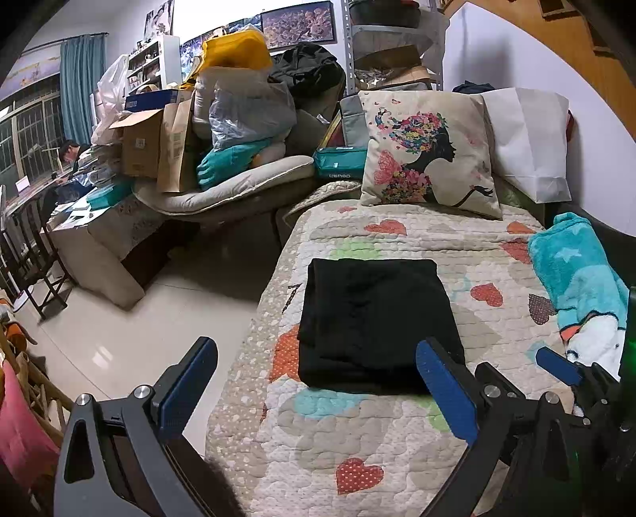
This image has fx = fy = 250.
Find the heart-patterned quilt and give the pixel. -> <398, 446>
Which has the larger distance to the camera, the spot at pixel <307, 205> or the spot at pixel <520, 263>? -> spot at pixel <307, 205>
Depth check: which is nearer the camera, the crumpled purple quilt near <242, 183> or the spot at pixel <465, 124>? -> not in the image
